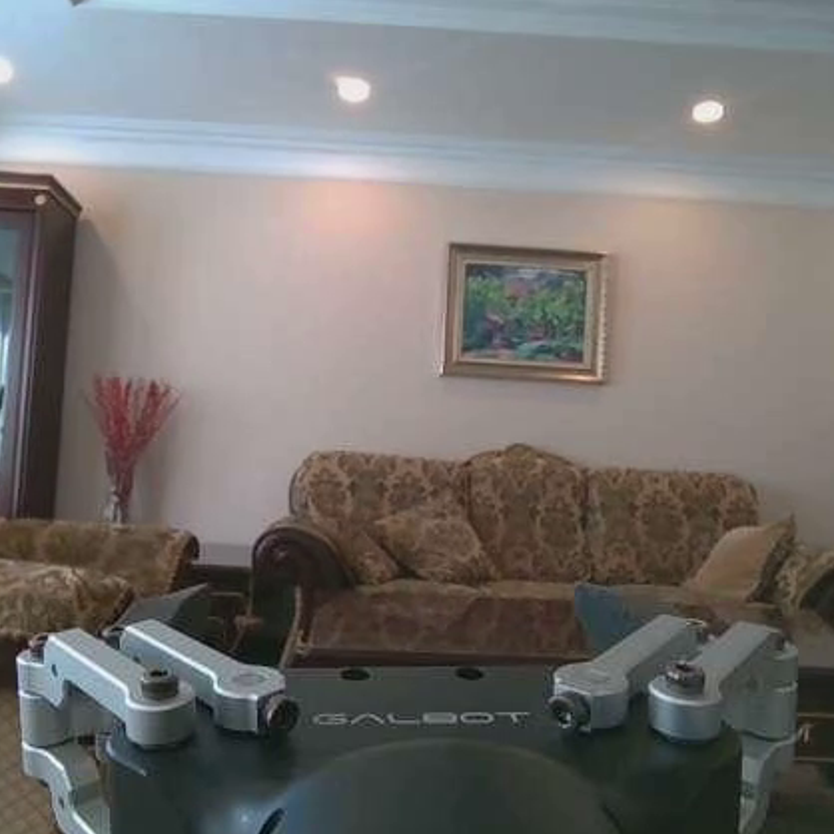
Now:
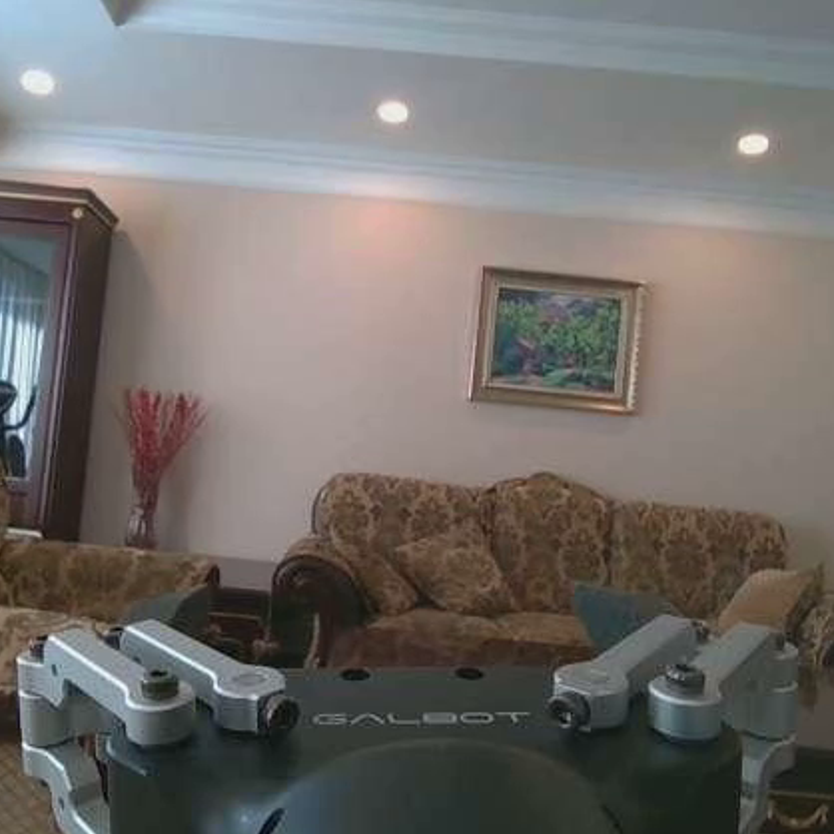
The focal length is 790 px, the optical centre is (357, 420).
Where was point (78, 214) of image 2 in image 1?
[41, 200]
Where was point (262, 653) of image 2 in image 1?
[245, 629]
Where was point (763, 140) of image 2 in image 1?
[718, 107]
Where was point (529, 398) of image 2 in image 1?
[500, 371]
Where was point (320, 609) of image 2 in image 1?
[301, 581]
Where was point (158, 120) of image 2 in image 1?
[119, 107]
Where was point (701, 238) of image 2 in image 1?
[661, 208]
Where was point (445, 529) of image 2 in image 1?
[423, 501]
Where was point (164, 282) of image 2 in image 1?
[131, 269]
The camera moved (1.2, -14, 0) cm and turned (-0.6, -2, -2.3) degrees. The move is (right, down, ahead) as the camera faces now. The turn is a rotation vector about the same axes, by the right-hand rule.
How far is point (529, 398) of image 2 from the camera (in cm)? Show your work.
In image 1: (500, 371)
Lens distortion: small
Corrected for the turn = (500, 371) rotated by (0.6, 2, 2.3) degrees = (531, 369)
Disparity in y = 369 − 398 = -29 px
Pixels from centre = 369 − 420 = -51 px
Depth = (focal length × move down − pixels from centre × move ahead) ÷ disparity = (790 × (-14) − (-51) × 0) ÷ (-29) = (-11060 − 0) ÷ (-29) = -11060 ÷ (-29) = 381.4 cm
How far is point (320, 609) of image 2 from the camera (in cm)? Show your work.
In image 1: (301, 581)
Lens distortion: small
Corrected for the turn = (301, 581) rotated by (0.6, 2, 2.3) degrees = (323, 570)
Disparity in y = 570 − 609 = -39 px
Pixels from centre = 570 − 420 = 150 px
Depth = (focal length × move down − pixels from centre × move ahead) ÷ disparity = (790 × (-14) − 150 × 0) ÷ (-39) = (-11060 − 0) ÷ (-39) = -11060 ÷ (-39) = 283.6 cm
